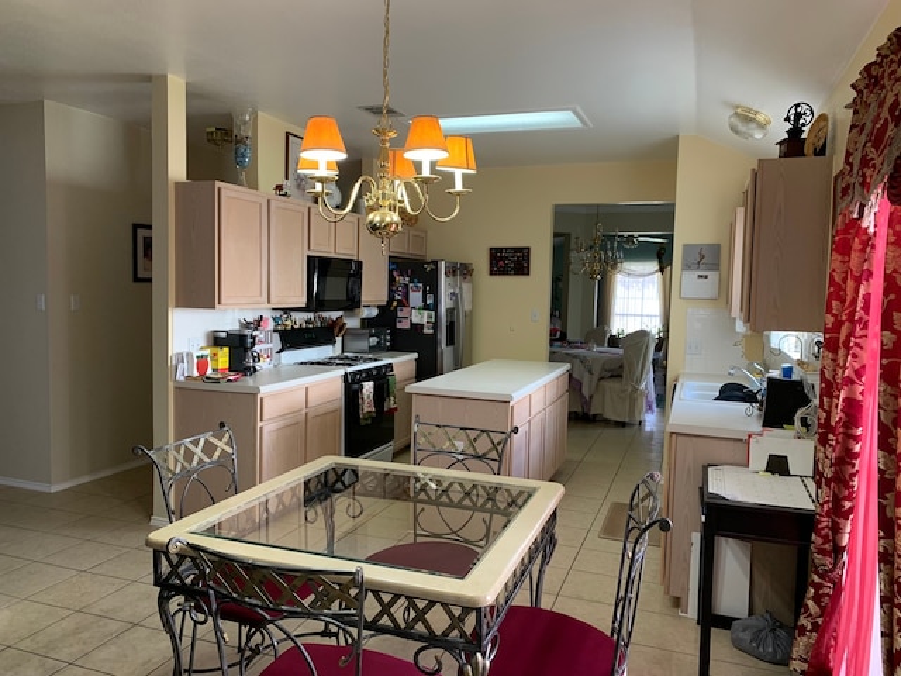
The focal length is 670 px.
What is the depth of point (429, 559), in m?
2.031
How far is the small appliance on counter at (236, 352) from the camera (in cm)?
423.4
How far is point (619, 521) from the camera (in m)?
4.047
